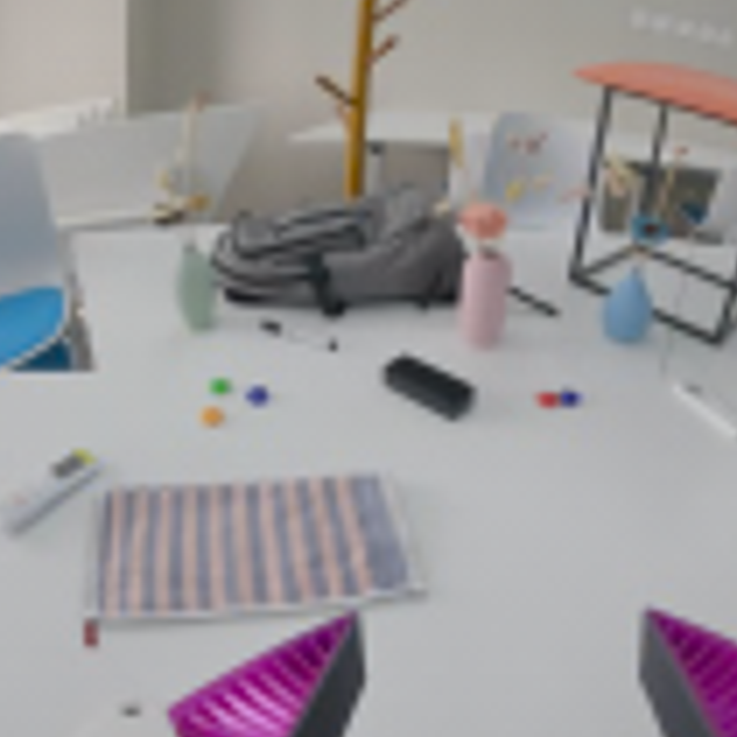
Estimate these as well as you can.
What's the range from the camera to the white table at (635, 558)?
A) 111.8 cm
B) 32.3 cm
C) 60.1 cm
C

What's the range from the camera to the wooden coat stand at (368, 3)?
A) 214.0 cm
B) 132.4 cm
B

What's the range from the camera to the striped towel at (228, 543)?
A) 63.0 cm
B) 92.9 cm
A

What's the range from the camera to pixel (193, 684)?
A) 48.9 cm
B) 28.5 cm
A

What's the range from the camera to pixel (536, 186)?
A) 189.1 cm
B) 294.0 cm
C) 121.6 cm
A

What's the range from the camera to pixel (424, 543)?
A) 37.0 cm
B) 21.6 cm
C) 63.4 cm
C

